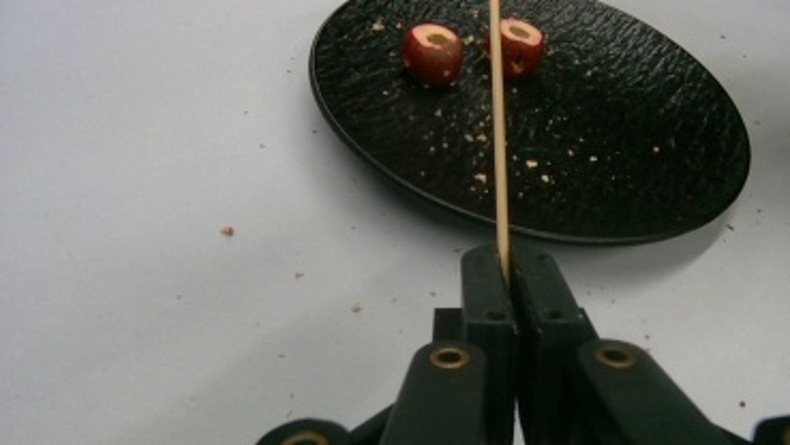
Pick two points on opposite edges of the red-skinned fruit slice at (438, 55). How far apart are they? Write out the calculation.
Physical span ~ 2.7 cm
Endpoints: (403, 55), (461, 55)
Span in pixels = 461 - 403 = 58 px
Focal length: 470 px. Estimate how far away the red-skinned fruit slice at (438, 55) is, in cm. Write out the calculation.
Depth = focal length * physical span / span in pixels = 470 * 2.7 / 58 = 21.9 cm
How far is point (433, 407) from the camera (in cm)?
6.1
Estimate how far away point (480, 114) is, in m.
0.218
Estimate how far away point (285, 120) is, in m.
0.208
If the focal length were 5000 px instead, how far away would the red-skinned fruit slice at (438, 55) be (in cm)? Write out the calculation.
Depth = focal length * physical span / span in pixels = 5000 * 2.7 / 58 = 232.8 cm
